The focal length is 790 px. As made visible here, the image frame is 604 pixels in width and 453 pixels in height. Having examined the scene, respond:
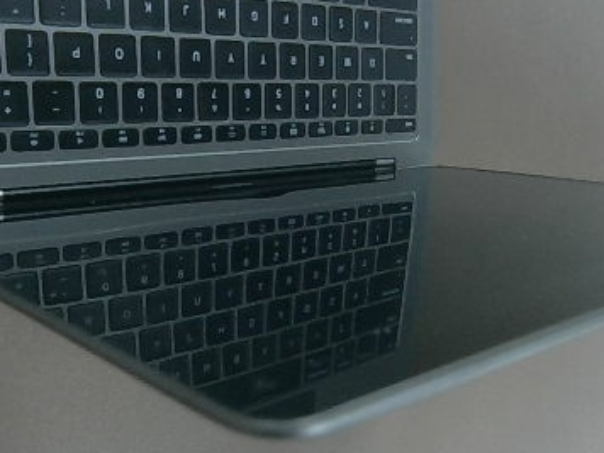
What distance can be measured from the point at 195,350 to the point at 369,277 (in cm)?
7.2

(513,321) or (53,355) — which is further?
(53,355)

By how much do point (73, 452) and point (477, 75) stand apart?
1.066ft

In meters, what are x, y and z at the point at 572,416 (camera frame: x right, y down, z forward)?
(0.208, 0.147, 0.622)

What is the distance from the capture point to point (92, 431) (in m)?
0.329

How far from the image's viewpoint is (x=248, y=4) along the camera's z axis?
1.162 ft

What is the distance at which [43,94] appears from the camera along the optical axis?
0.291 meters

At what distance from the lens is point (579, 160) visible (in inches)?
23.24

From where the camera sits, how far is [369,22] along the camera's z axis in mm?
410

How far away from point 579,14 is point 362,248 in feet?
1.301

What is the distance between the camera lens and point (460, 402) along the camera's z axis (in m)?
0.516

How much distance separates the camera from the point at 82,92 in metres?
0.302

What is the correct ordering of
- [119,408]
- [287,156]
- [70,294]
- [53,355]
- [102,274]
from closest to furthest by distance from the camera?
[70,294]
[102,274]
[53,355]
[119,408]
[287,156]

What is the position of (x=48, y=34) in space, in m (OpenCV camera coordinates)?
(-0.095, -0.072, 0.291)

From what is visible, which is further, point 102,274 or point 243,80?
point 243,80

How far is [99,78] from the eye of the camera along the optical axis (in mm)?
307

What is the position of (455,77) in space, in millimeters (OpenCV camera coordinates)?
(91, -89, 481)

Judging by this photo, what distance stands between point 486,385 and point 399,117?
8.07 inches

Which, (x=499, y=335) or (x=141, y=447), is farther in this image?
(x=141, y=447)

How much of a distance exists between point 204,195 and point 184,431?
0.111m

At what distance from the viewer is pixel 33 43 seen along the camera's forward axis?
0.287 m

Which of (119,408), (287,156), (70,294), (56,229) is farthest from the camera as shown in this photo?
(287,156)

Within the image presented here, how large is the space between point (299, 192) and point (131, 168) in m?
0.089
